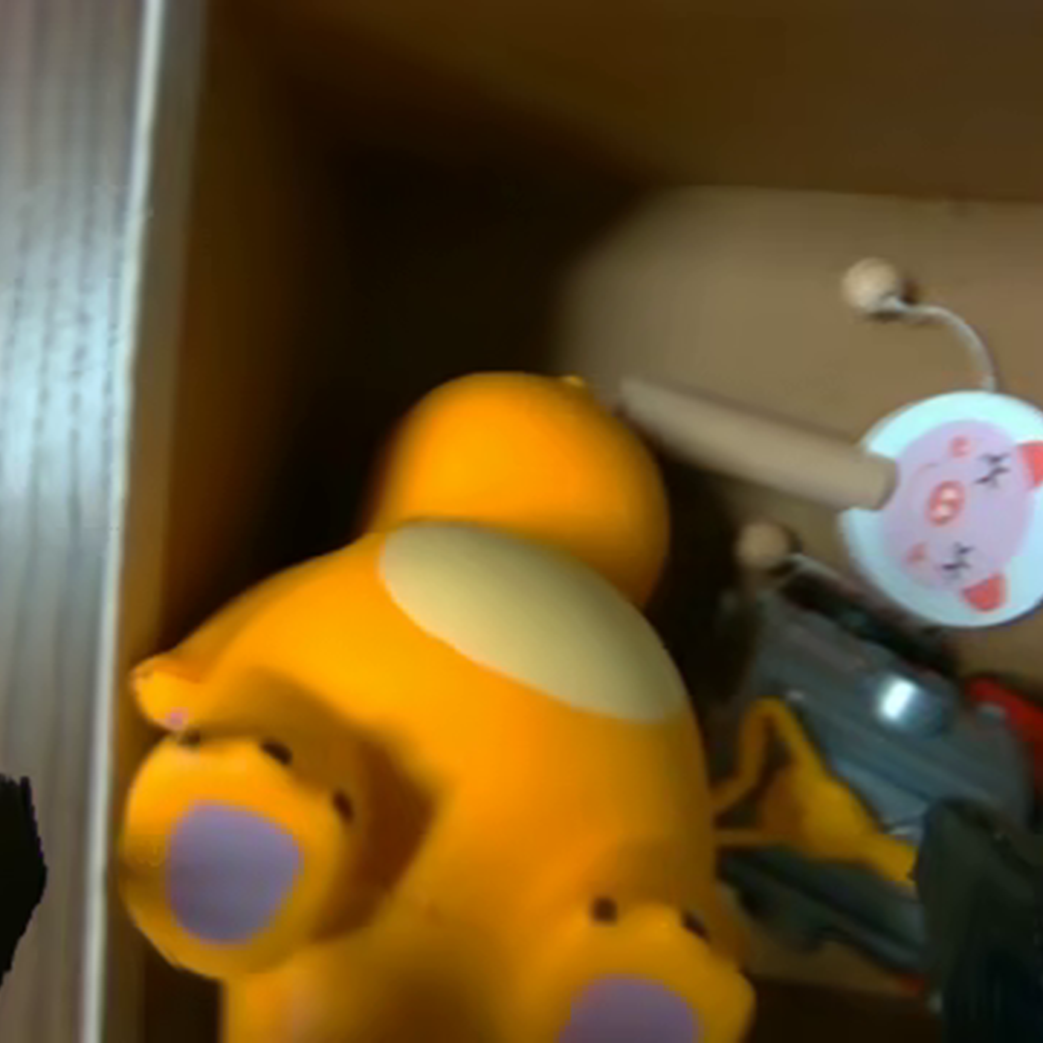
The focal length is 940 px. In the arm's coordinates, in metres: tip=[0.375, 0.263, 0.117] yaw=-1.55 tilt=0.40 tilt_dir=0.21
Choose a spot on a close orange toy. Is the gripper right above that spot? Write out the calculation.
Close orange toy: at (415, 856)
Spot straight below the gripper: (479, 806)
Gap right in the image ≈ -0.007 m
Gap up in the image ≈ -0.005 m
Image right, in the arm's axes = (cos(yaw), sin(yaw)) = (cos(-1.55), sin(-1.55)) = (0.021, -1.000)
Image up, in the arm's axes = (-sin(yaw), cos(yaw)) = (1.000, 0.021)
Move = gap right × image right + gap up × image up = -0.007 × (0.021, -1.000) + (-0.005) × (1.000, 0.021) = (-0.005, 0.007) m
Target = tip + move = (0.375, 0.263) + (-0.005, 0.007) = (0.370, 0.270) m
Distance to move = √((-0.005)² + 0.007²) = 0.009 m
Lined up (within 0.02 m)? 0.009 < 0.02, so yes
